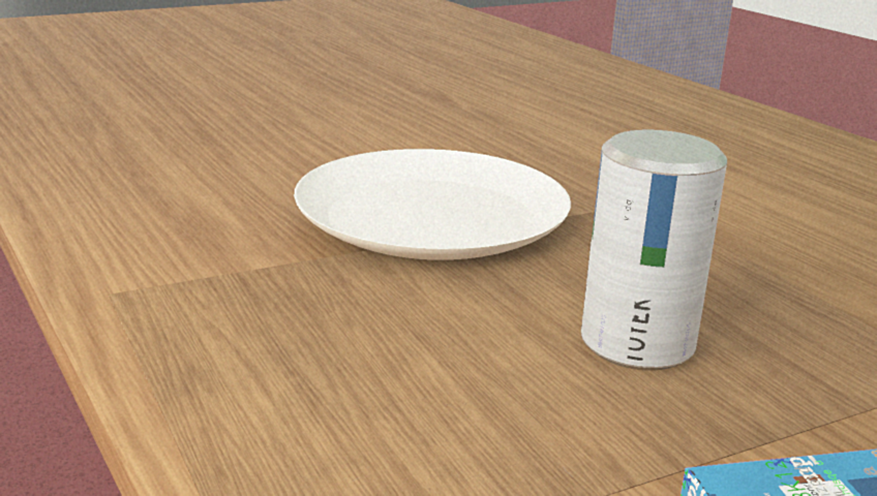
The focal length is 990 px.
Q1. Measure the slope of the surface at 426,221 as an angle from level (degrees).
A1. ~0 deg

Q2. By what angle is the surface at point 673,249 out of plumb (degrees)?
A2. ~0 deg

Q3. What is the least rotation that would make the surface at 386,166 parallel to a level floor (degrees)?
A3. ~36 deg

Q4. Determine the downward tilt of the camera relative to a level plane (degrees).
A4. ~24 deg

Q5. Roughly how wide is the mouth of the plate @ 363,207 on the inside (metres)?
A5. ~0.201 metres

